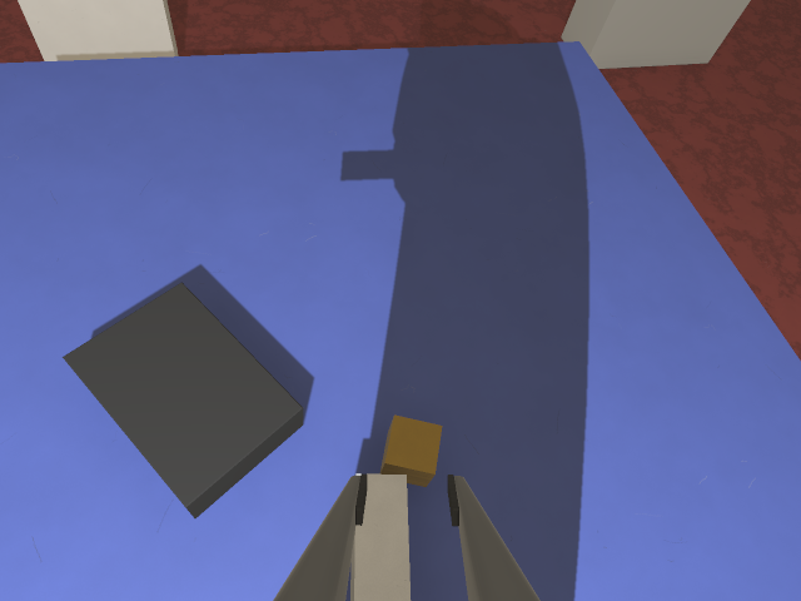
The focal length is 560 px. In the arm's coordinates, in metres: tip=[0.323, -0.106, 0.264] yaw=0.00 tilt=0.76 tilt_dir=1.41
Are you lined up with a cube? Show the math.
Cube: pixel (412, 450)
Where the gripper would land if lowered straight down: (345, 586)
Error right in the picture ~ 0.039 m
Error up in the picture ~ 0.080 m
Picture right, in the arm's axes = (cos(yaw), sin(yaw)) = (cos(0.00), sin(0.00)) = (1.000, 0.000)
Picture up, in the arm's axes = (-sin(yaw), cos(yaw)) = (0.000, 1.000)
Move = error right * picture right + error up * picture up = 0.039 * (1.000, 0.000) + 0.080 * (0.000, 1.000) = (0.039, 0.080) m
Goal = tip + move = (0.323, -0.106) + (0.039, 0.080) = (0.362, -0.026) m
Distance to move = sqrt(0.039**2 + 0.080**2) = 0.089 m
Lined up (within 0.02 m)? 0.089 >= 0.02, so no
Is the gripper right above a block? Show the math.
Block: pixel (382, 542)
Where the gripper would land if lowered straight down: (345, 586)
Error right in the picture ~ 0.020 m
Error up in the picture ~ 0.021 m
Picture right, in the arm's axes = (cos(yaw), sin(yaw)) = (cos(0.00), sin(0.00)) = (1.000, 0.000)
Picture up, in the arm's axes = (-sin(yaw), cos(yaw)) = (0.000, 1.000)
Move = error right * picture right + error up * picture up = 0.020 * (1.000, 0.000) + 0.021 * (0.000, 1.000) = (0.020, 0.021) m
Goal = tip + move = (0.323, -0.106) + (0.020, 0.021) = (0.343, -0.085) m
Distance to move = sqrt(0.020**2 + 0.021**2) = 0.029 m
Lined up (within 0.02 m)? 0.029 >= 0.02, so no
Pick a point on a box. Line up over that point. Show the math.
Box: pixel (187, 396)
Where the gripper would land if lowered straight down: (345, 586)
Error right in the picture ~ -0.113 m
Error up in the picture ~ 0.108 m
Picture right, in the arm's axes = (cos(yaw), sin(yaw)) = (cos(0.00), sin(0.00)) = (1.000, 0.000)
Picture up, in the arm's axes = (-sin(yaw), cos(yaw)) = (0.000, 1.000)
Move = error right * picture right + error up * picture up = -0.113 * (1.000, 0.000) + 0.108 * (0.000, 1.000) = (-0.113, 0.108) m
Goal = tip + move = (0.323, -0.106) + (-0.113, 0.108) = (0.210, 0.002) m
Distance to move = sqrt((-0.113)**2 + 0.108**2) = 0.156 m
Lined up before moving (within 0.02 m)? 0.156 >= 0.02, so no
